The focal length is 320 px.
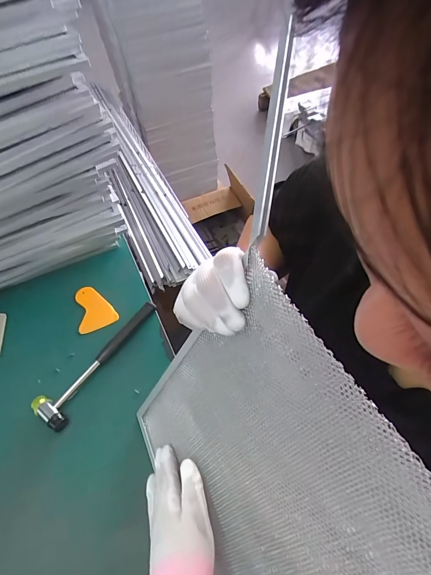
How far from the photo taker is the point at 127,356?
533 mm

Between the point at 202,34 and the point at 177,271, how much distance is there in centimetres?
100.7

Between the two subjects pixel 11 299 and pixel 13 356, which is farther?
pixel 11 299

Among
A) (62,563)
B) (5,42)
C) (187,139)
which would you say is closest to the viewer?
(5,42)

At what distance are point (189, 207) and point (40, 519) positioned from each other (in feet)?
3.383

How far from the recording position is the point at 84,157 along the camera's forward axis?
49.8cm

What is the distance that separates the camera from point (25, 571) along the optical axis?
0.396 meters

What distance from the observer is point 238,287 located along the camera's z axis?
27.0cm

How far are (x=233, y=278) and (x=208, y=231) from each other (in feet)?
3.274

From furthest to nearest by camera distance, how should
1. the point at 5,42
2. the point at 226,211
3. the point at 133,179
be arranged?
the point at 226,211 > the point at 133,179 > the point at 5,42

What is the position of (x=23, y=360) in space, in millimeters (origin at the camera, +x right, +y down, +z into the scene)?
(-328, 125, 542)

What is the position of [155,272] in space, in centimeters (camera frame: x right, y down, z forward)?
(-15.5, -3.9, 82.2)

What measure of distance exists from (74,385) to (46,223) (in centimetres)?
28.7

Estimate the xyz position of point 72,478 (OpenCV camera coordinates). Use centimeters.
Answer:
(-20.5, 27.3, 45.4)

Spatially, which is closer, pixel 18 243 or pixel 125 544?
pixel 125 544

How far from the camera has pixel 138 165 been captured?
3.442 feet

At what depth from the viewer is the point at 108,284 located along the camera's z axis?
623 millimetres

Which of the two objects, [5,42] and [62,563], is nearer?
[5,42]

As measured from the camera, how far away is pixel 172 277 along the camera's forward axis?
0.818 metres

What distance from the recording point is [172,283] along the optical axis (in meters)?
0.819

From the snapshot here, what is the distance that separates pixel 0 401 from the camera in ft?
1.623

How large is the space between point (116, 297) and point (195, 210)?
0.712 metres

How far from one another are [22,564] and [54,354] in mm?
279
